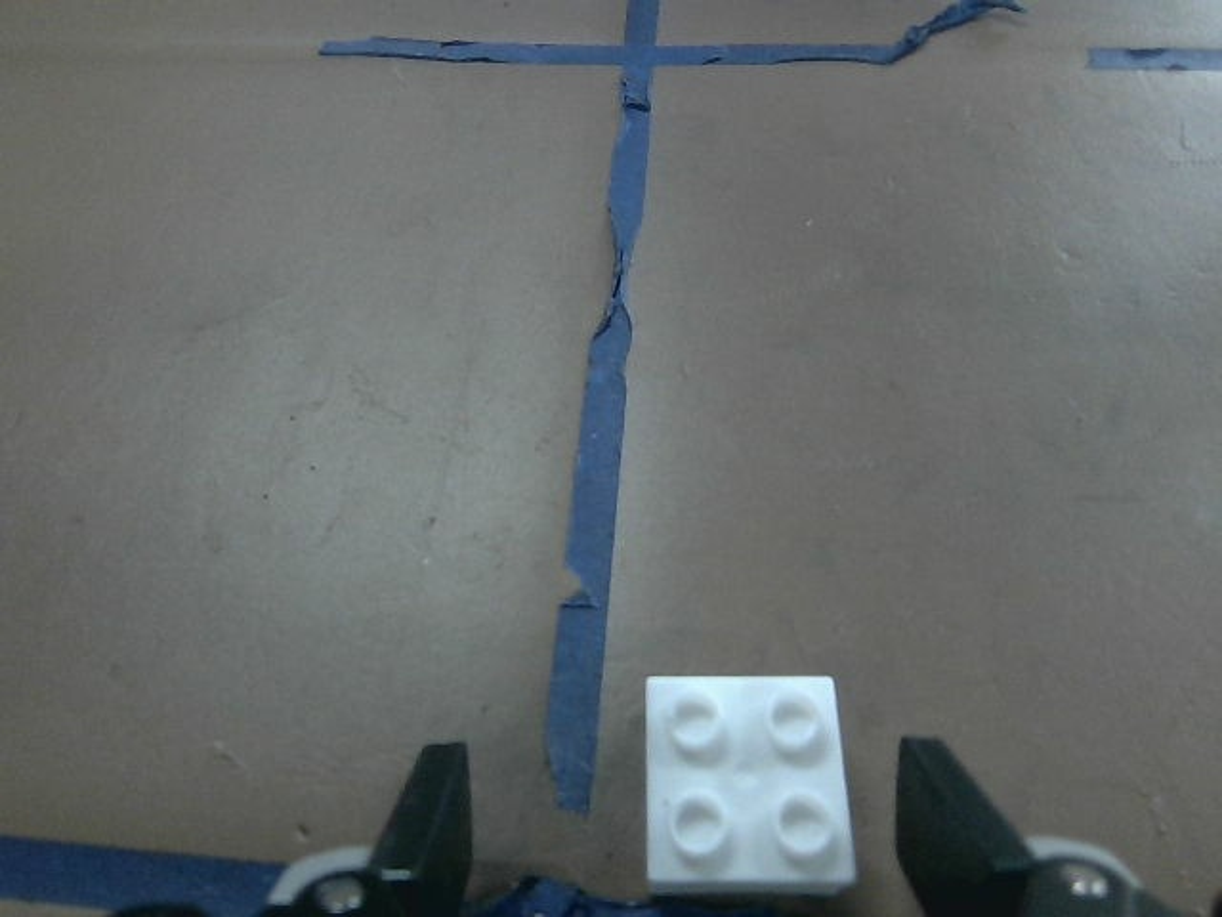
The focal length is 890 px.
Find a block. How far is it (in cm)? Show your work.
Position in the image: (749, 793)
Edges: (648, 785), (844, 785)
Span in the image = 844 − 648 = 196 px
Physical span ≈ 3.1 cm
Depth = focal length × physical span / span in the image = 890 × 3.1 / 196 = 14.1 cm
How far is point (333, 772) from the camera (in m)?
0.166
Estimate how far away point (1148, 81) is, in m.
0.259
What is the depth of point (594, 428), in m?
0.204
